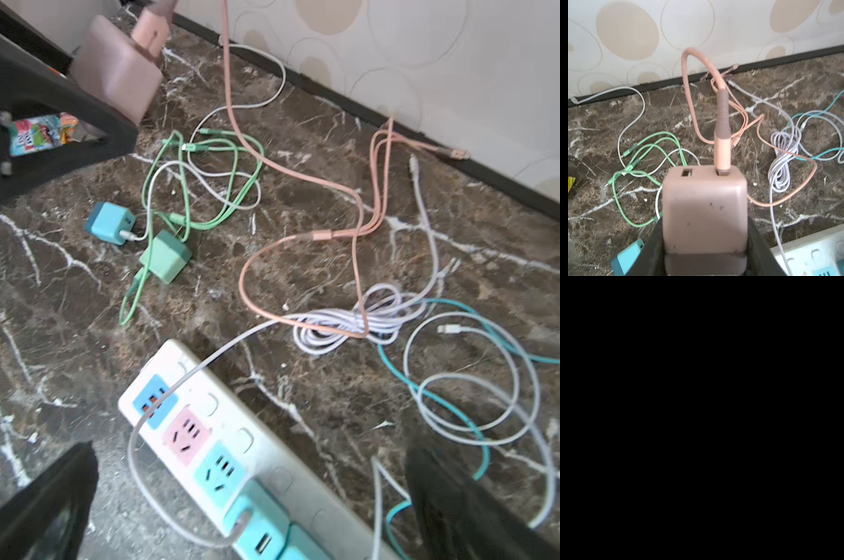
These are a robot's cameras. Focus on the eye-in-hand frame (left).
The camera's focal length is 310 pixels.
The lateral offset of the plug at (118, 75) from the gripper fingertips is 6.3 cm left.
The plug at (118, 75) sits 15.4 cm from the camera.
